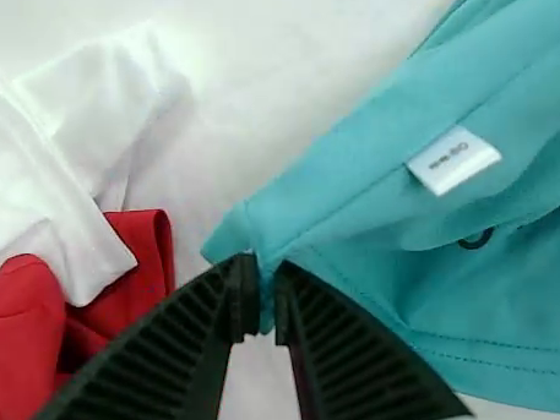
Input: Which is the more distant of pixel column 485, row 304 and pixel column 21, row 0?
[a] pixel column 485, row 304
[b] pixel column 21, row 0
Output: [b] pixel column 21, row 0
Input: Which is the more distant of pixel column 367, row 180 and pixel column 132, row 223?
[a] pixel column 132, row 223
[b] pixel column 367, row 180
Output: [a] pixel column 132, row 223
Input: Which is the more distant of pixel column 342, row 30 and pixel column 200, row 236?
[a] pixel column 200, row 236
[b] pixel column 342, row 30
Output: [a] pixel column 200, row 236
